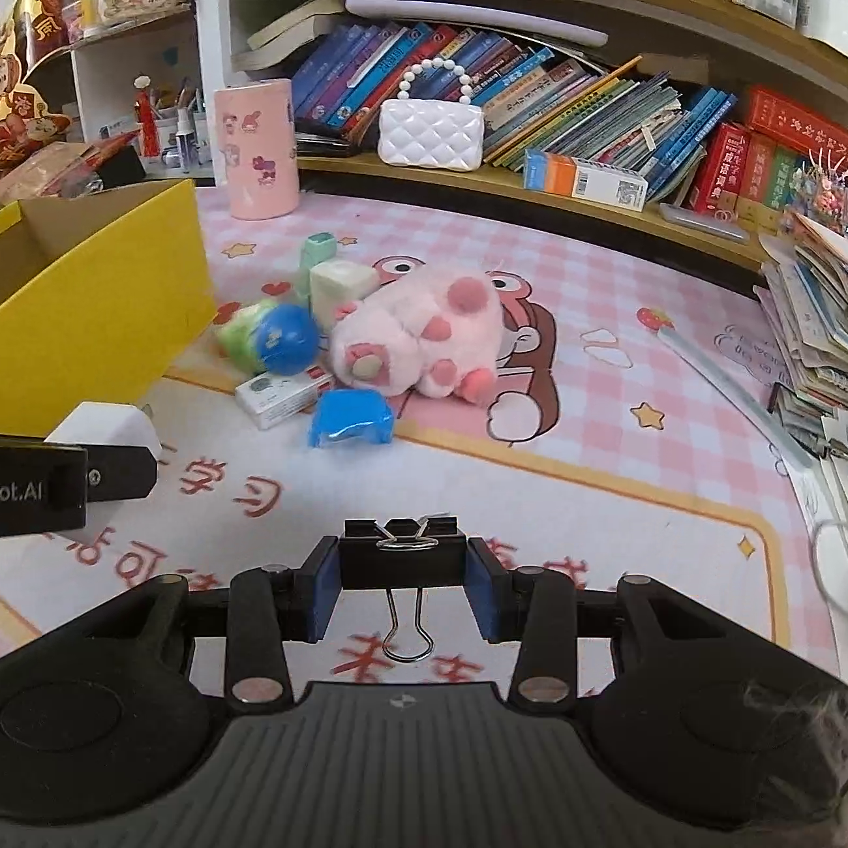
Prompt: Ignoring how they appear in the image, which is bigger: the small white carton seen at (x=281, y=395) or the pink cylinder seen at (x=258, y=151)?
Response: pink cylinder

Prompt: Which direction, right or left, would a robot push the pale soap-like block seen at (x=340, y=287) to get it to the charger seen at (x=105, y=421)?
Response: left

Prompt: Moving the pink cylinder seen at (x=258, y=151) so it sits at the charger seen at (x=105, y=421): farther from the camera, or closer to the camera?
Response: closer

